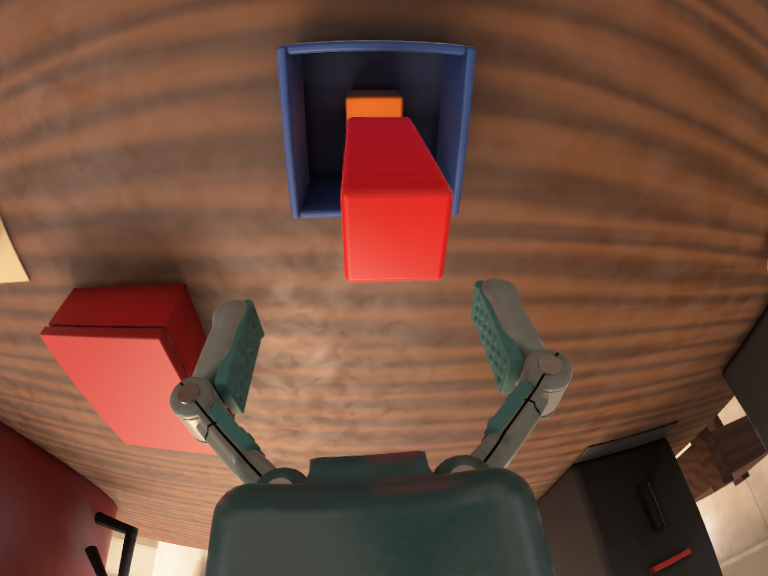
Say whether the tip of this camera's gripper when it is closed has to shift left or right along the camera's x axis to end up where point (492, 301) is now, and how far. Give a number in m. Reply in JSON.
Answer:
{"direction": "right", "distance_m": 0.038}

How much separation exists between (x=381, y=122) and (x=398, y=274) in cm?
7.7

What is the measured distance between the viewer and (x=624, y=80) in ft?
0.690

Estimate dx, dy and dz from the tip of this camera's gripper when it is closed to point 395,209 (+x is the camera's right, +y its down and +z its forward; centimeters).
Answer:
(0.9, -2.5, -3.0)

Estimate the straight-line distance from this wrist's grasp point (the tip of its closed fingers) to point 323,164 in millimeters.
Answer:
153

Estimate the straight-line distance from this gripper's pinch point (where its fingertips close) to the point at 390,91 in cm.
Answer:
15.0

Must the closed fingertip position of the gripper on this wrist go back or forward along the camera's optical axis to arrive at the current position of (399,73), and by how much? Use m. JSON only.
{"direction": "forward", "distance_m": 0.085}

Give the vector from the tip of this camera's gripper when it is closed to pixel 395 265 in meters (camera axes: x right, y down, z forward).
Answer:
(0.009, -0.012, -0.019)

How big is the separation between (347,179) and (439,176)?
24 millimetres

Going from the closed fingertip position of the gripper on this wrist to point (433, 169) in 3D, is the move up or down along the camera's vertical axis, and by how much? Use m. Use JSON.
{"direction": "up", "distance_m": 0.039}

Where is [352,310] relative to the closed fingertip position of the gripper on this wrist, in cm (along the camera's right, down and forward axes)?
(-2.2, 1.4, 21.3)

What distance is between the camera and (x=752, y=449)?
0.641 metres

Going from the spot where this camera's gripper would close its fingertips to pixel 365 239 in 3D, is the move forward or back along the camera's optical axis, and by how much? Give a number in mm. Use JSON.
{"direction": "back", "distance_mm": 25}

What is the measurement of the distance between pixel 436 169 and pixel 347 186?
27mm

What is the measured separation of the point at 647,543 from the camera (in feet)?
1.502

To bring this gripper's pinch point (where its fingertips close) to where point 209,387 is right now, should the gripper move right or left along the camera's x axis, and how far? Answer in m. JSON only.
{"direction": "left", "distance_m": 0.038}

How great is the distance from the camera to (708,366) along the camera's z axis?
0.479 m

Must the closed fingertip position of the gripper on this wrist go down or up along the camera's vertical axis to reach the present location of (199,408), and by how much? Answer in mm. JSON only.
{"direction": "down", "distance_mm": 24}

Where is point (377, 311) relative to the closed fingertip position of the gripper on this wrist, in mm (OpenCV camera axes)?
(0, 15, 216)

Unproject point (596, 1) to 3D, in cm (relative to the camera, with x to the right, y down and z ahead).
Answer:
(14.7, -19.8, 17.5)
